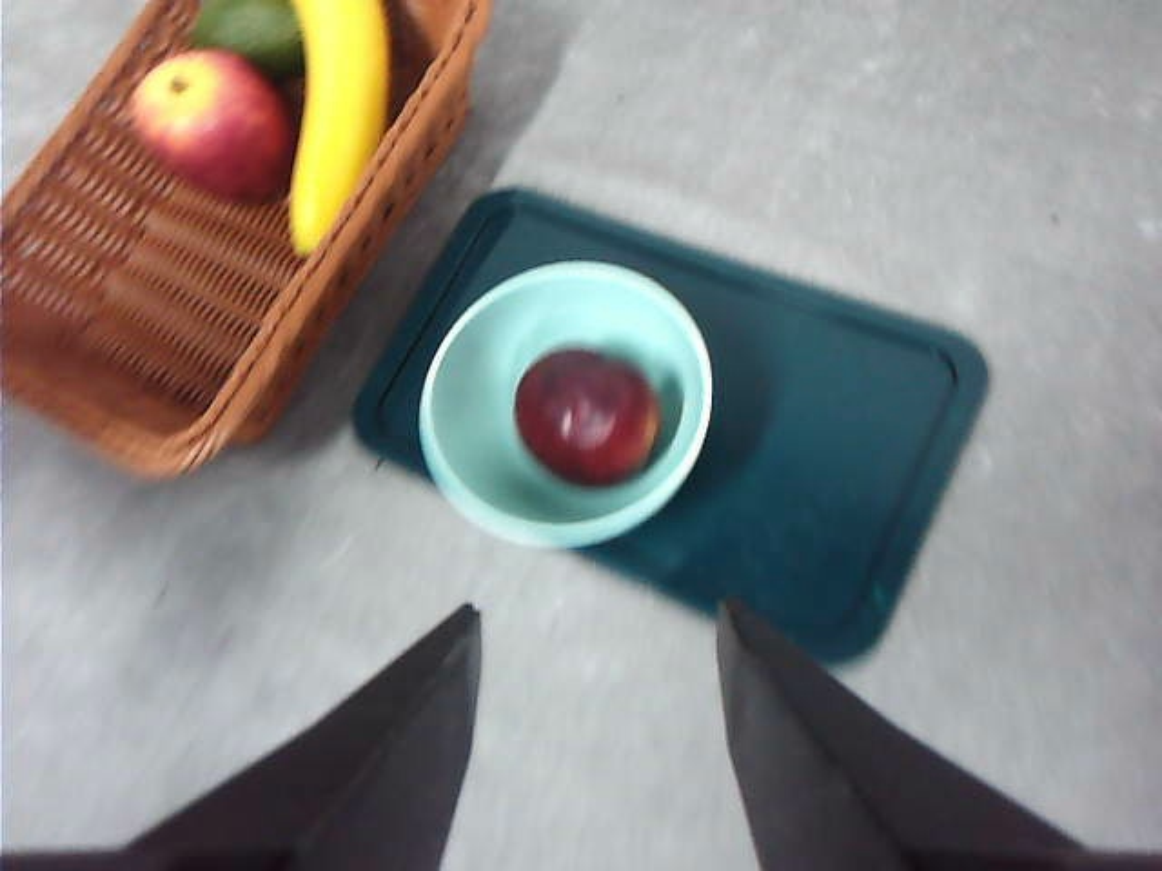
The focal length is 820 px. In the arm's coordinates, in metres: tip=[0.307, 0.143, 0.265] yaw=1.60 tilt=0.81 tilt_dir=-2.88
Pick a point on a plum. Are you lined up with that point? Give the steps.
Plum: at (587, 414)
Going straight down, the gripper lands at: (729, 730)
Offset right in the picture ≈ -0.044 m
Offset up in the picture ≈ 0.114 m
Picture right, in the arm's axes = (cos(yaw), sin(yaw)) = (cos(1.60), sin(1.60)) = (-0.029, 1.000)
Picture up, in the arm's axes = (-sin(yaw), cos(yaw)) = (-1.000, -0.029)
Move = offset right * picture right + offset up * picture up = -0.044 * (-0.029, 1.000) + 0.114 * (-1.000, -0.029) = (-0.113, -0.047) m
New position = tip + move = (0.307, 0.143) + (-0.113, -0.047) = (0.194, 0.096) m
Distance to move = sqrt((-0.113)^2 + (-0.047)^2) = 0.122 m
Lined up (within 0.02 m)? 0.122 >= 0.02, so no
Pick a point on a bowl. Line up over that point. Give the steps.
Bowl: at (474, 425)
Going straight down, the gripper lands at: (729, 730)
Offset right in the picture ≈ -0.100 m
Offset up in the picture ≈ 0.125 m
Picture right, in the arm's axes = (cos(yaw), sin(yaw)) = (cos(1.60), sin(1.60)) = (-0.029, 1.000)
Picture up, in the arm's axes = (-sin(yaw), cos(yaw)) = (-1.000, -0.029)
Move = offset right * picture right + offset up * picture up = -0.100 * (-0.029, 1.000) + 0.125 * (-1.000, -0.029) = (-0.122, -0.104) m
New position = tip + move = (0.307, 0.143) + (-0.122, -0.104) = (0.185, 0.039) m
Distance to move = sqrt((-0.122)^2 + (-0.104)^2) = 0.160 m
Lined up to begin with (within 0.02 m)? 0.160 >= 0.02, so no
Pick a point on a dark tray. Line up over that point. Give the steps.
Dark tray: at (854, 470)
Going straight down, the gripper lands at: (729, 730)
Offset right in the picture ≈ 0.061 m
Offset up in the picture ≈ 0.104 m
Picture right, in the arm's axes = (cos(yaw), sin(yaw)) = (cos(1.60), sin(1.60)) = (-0.029, 1.000)
Picture up, in the arm's axes = (-sin(yaw), cos(yaw)) = (-1.000, -0.029)
Move = offset right * picture right + offset up * picture up = 0.061 * (-0.029, 1.000) + 0.104 * (-1.000, -0.029) = (-0.106, 0.058) m
New position = tip + move = (0.307, 0.143) + (-0.106, 0.058) = (0.201, 0.201) m
Distance to move = sqrt((-0.106)^2 + 0.058^2) = 0.121 m
Lined up to begin with (within 0.02 m)? 0.121 >= 0.02, so no
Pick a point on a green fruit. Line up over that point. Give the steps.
Green fruit: at (255, 28)
Going straight down, the gripper lands at: (729, 730)
Offset right in the picture ≈ -0.214 m
Offset up in the picture ≈ 0.335 m
Picture right, in the arm's axes = (cos(yaw), sin(yaw)) = (cos(1.60), sin(1.60)) = (-0.029, 1.000)
Picture up, in the arm's axes = (-sin(yaw), cos(yaw)) = (-1.000, -0.029)
Move = offset right * picture right + offset up * picture up = -0.214 * (-0.029, 1.000) + 0.335 * (-1.000, -0.029) = (-0.329, -0.224) m
New position = tip + move = (0.307, 0.143) + (-0.329, -0.224) = (-0.022, -0.081) m
Distance to move = sqrt((-0.329)^2 + (-0.224)^2) = 0.398 m
Lined up to begin with (within 0.02 m)? 0.398 >= 0.02, so no
